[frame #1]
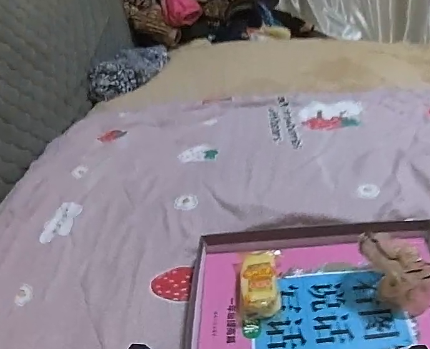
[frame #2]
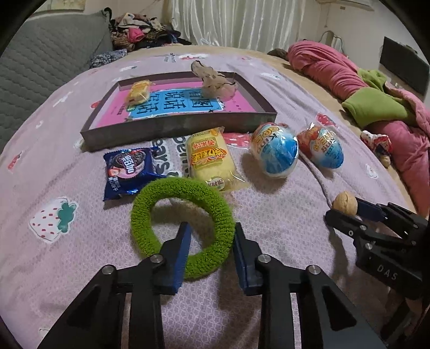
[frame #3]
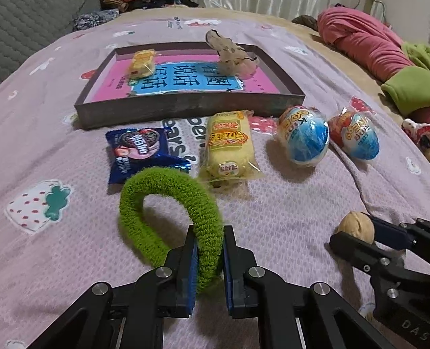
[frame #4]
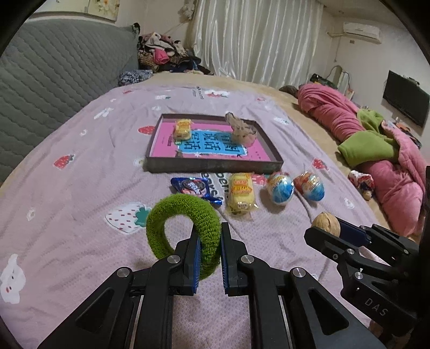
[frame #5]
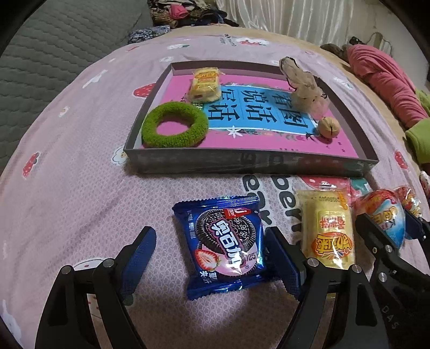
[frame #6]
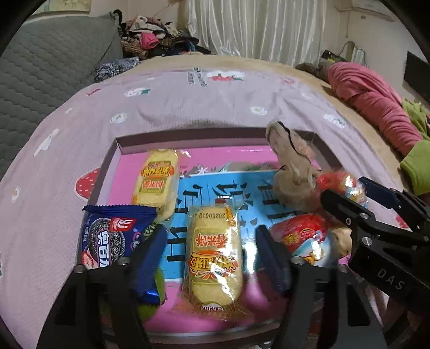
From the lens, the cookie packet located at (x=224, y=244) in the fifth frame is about 0.102 m away.
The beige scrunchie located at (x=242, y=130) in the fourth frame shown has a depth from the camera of 0.414 m.
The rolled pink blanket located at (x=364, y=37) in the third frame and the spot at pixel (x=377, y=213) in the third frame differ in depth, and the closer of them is the spot at pixel (x=377, y=213) in the third frame.
